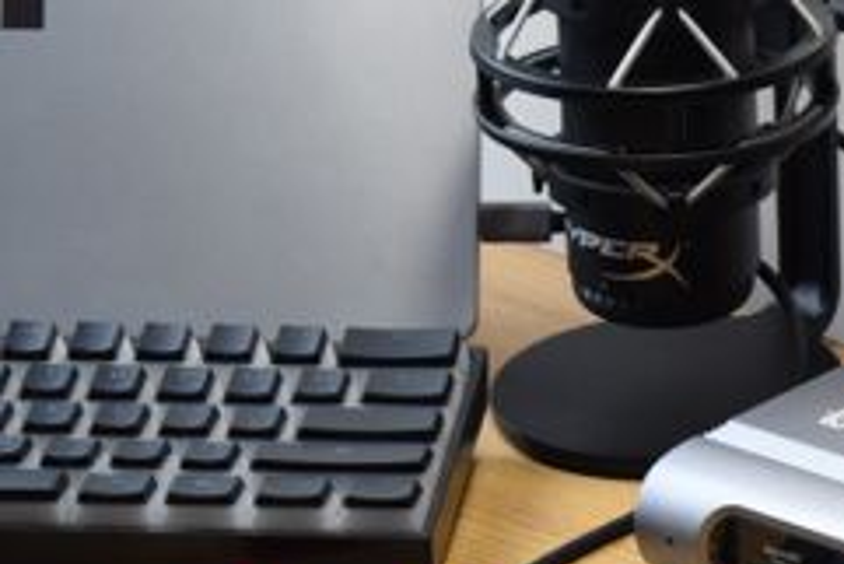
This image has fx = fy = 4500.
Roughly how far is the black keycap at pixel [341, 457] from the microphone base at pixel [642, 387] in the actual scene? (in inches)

4.9

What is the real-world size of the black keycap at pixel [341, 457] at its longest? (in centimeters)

4.7

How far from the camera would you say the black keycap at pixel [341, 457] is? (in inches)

47.4

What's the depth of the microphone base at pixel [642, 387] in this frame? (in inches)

51.2

